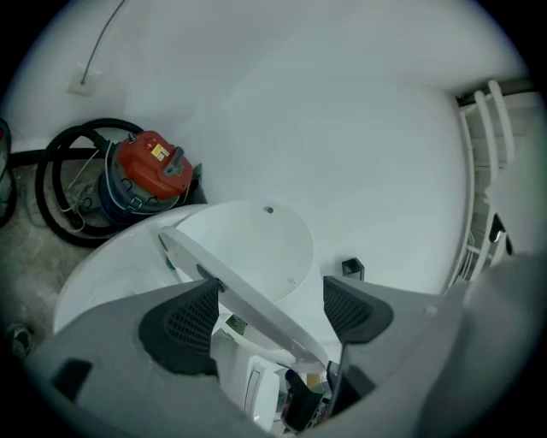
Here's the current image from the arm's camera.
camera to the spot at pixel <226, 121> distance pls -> approximately 57.6 cm
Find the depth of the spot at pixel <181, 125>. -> approximately 54.7 cm
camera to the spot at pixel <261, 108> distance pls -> approximately 54.7 cm
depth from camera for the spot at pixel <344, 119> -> approximately 52.6 cm
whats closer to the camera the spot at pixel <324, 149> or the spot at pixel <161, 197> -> the spot at pixel <161, 197>
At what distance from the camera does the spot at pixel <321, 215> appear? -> approximately 66.4 cm
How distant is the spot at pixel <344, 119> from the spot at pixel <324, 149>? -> approximately 21.1 cm
